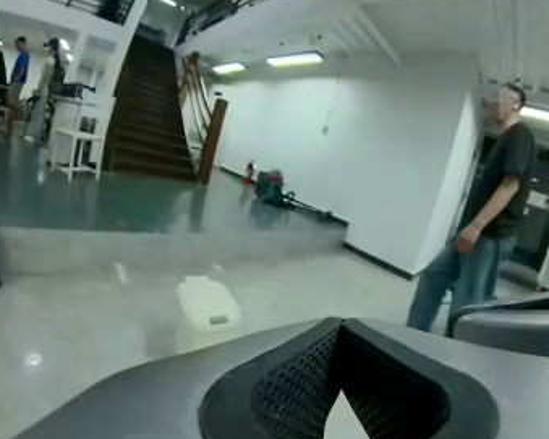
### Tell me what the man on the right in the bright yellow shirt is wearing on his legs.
The man on the right is wearing blue jeans, but his shirt is dark rather than bright yellow.

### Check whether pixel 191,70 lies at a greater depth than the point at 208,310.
yes

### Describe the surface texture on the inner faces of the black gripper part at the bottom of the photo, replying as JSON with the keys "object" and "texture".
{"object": "black gripper part", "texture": "mesh-like grid of small raised or recessed cells"}

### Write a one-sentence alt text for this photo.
A tilted view of an indoor space with a staircase, white walls and several people standing around, seen past a dark gripper in the foreground.

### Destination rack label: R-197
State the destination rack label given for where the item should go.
The destination rack label is R-197.

